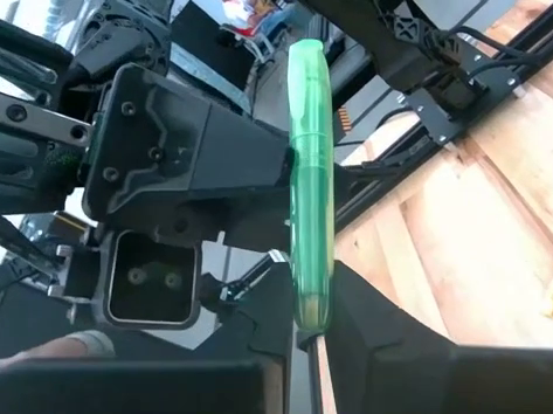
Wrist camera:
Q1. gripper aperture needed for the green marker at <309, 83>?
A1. 1.1 centimetres.

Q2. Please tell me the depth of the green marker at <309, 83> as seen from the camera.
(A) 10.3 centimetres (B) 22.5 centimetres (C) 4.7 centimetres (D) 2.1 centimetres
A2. (A) 10.3 centimetres

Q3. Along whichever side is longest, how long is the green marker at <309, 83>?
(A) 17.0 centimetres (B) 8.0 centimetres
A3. (B) 8.0 centimetres

